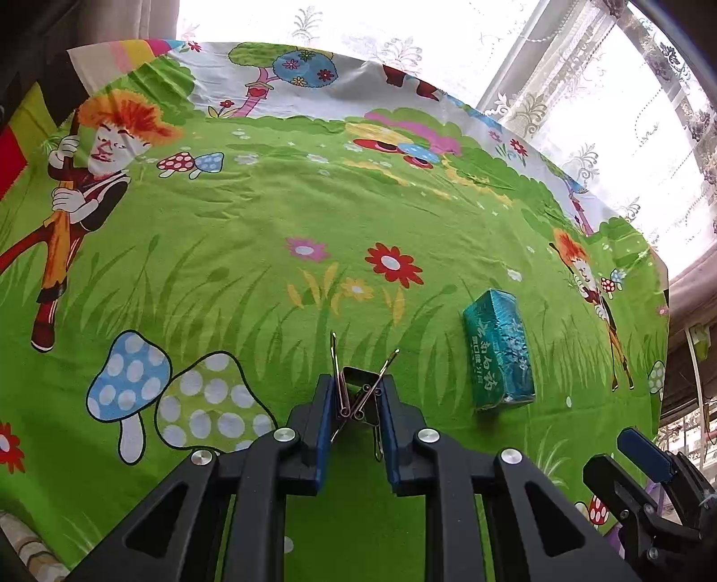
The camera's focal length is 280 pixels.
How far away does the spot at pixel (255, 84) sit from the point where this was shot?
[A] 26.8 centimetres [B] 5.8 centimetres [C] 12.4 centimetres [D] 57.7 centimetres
A

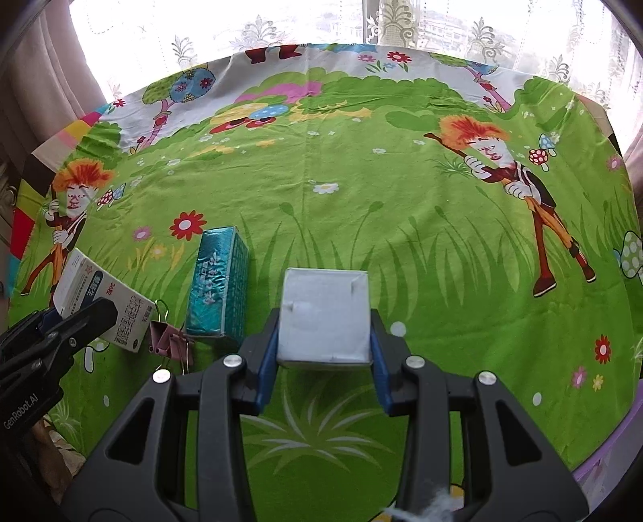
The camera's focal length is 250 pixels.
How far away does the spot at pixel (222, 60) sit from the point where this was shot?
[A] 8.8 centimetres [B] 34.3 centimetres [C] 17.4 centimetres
B

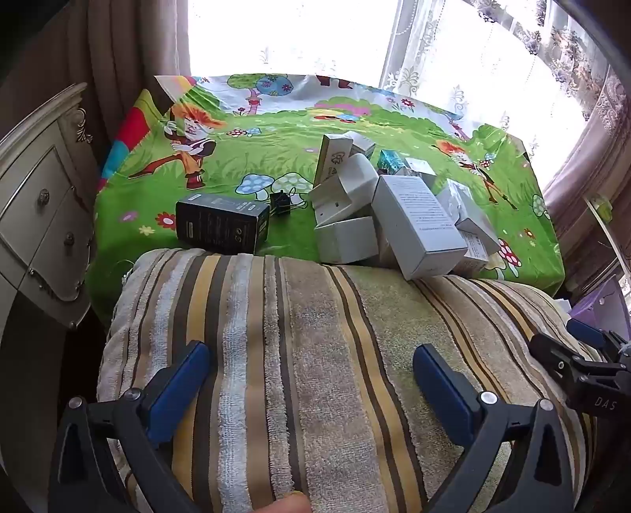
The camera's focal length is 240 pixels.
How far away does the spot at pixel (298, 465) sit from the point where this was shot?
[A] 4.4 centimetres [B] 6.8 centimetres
B

